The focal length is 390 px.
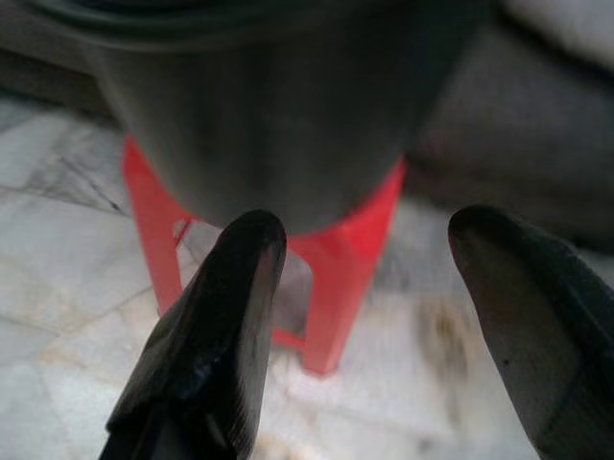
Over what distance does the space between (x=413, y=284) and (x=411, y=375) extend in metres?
0.183

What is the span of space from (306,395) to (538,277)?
666 millimetres

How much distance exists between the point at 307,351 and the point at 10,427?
0.479 meters

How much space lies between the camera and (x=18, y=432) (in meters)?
0.602

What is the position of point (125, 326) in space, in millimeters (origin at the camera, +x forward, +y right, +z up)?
(697, -330, -179)

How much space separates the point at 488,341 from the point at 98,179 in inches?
36.43

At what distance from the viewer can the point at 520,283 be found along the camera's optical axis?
0.072 m

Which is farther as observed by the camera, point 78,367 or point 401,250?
point 401,250

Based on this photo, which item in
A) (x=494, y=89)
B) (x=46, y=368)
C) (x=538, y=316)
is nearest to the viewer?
(x=538, y=316)

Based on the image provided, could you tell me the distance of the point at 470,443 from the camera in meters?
0.663

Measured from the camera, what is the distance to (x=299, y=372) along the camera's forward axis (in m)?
0.686

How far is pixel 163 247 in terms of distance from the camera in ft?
1.538

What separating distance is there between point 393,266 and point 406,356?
7.30 inches

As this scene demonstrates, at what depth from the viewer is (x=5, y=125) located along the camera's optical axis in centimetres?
89.3

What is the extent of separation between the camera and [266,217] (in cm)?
9.0

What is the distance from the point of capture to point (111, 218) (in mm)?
812

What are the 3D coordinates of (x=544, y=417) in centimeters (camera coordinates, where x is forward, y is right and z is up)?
(6.7, 4.1, -3.3)

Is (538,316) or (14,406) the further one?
(14,406)

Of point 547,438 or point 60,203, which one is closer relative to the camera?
point 547,438

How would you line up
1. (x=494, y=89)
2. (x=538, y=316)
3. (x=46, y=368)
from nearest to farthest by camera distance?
(x=538, y=316)
(x=494, y=89)
(x=46, y=368)

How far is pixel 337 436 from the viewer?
64.3cm

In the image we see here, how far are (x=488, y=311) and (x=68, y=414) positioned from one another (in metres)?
0.739

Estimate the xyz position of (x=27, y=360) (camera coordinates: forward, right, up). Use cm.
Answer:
(65.3, -47.6, -22.6)
